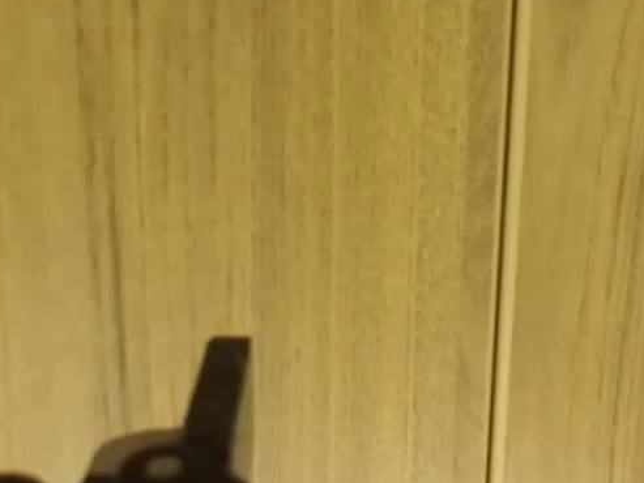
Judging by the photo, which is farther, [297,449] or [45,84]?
[297,449]

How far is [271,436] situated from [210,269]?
0.05 metres

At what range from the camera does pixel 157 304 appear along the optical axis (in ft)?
0.81

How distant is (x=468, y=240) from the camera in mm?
280

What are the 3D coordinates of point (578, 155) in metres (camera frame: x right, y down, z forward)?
(0.077, -0.026, 0.288)

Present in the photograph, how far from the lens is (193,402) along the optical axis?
13.3 cm

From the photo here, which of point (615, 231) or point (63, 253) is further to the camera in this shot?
point (615, 231)

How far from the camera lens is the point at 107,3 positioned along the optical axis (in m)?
0.23

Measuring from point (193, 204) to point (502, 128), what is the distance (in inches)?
3.66

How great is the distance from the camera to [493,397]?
0.30 meters

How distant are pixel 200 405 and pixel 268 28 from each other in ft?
0.44

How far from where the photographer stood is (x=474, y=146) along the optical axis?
10.77 inches

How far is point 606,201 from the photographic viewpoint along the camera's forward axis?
0.30 meters

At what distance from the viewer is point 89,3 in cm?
22.4

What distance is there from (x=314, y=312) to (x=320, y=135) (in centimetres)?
4.9

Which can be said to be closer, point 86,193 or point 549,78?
point 86,193

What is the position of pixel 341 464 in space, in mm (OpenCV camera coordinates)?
(6, 66, 281)

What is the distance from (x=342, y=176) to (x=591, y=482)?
0.14 m

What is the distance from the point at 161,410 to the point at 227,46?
97 millimetres

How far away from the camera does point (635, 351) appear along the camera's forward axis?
31.5cm

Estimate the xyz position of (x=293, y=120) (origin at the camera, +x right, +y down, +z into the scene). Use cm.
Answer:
(-0.8, -3.2, 25.1)
